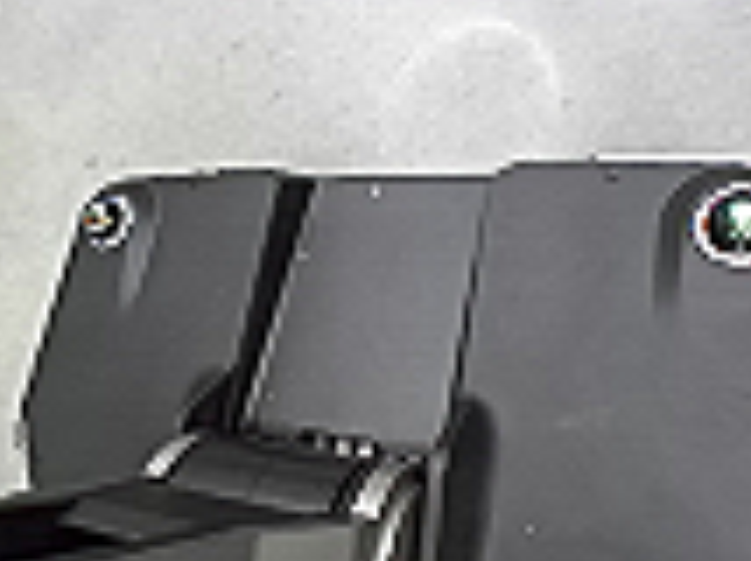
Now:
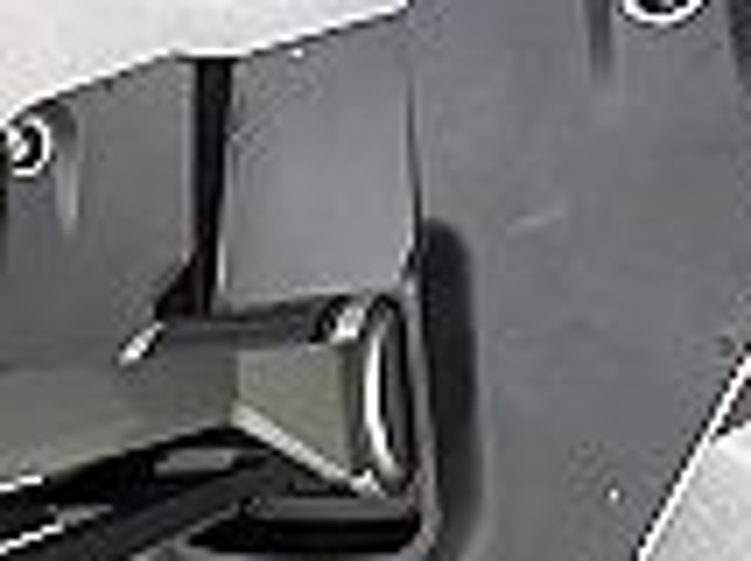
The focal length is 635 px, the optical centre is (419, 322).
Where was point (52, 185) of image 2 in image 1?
[121, 262]
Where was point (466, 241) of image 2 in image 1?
[500, 424]
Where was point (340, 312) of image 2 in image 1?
[368, 474]
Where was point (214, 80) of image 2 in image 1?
[294, 198]
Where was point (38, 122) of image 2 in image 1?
[122, 201]
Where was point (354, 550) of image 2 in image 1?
out of view
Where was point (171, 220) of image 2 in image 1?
[224, 325]
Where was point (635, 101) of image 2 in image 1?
[691, 329]
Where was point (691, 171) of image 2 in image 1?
[735, 413]
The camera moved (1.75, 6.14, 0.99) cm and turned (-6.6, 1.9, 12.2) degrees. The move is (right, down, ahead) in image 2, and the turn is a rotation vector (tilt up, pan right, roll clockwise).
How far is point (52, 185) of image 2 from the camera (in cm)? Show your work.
In image 1: (121, 262)
Lens distortion: small
Corrected for the turn = (121, 262) rotated by (6.6, -1.9, -12.2) degrees = (77, 255)
Shift in y = 255 - 185 = 70 px
Pixels from centre = 255 - 322 = -67 px
Depth = (focal length * move down - pixels from centre * move ahead) / shift = (635 * 6.14 - (-67) * 0.99) / 70 = (3898.9 - (-66.33)) / 70 = 3965.23 / 70 = 56.6 cm
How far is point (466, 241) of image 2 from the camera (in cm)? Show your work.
In image 1: (500, 424)
Lens distortion: small
Corrected for the turn = (500, 424) rotated by (6.6, -1.9, -12.2) degrees = (490, 333)
Shift in y = 333 - 241 = 92 px
Pixels from centre = 333 - 322 = 11 px
Depth = (focal length * move down - pixels from centre * move ahead) / shift = (635 * 6.14 - 11 * 0.99) / 92 = (3898.9 - 10.89) / 92 = 3888.01 / 92 = 42.3 cm
